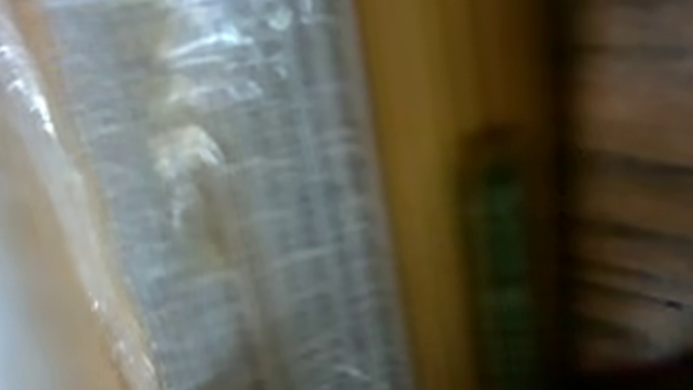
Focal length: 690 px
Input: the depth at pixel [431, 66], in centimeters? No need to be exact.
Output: Approximately 6 cm
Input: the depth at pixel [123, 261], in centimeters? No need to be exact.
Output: Approximately 7 cm
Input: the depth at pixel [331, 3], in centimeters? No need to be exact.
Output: Approximately 6 cm
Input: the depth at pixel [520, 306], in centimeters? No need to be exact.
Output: Approximately 7 cm
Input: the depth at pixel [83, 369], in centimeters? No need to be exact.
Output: Approximately 12 cm
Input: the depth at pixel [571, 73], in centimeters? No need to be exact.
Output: Approximately 7 cm
